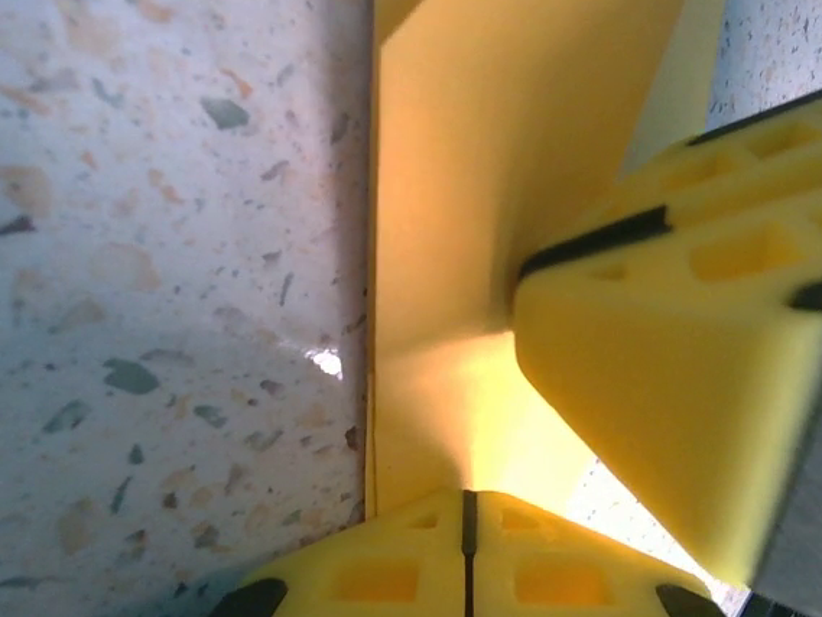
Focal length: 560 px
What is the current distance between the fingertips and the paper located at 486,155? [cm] about 5.8 cm
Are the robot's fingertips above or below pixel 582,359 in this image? below
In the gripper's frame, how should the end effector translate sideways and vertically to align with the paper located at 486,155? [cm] 0.2 cm to the right, 5.7 cm up
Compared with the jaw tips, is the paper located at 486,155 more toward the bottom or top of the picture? top
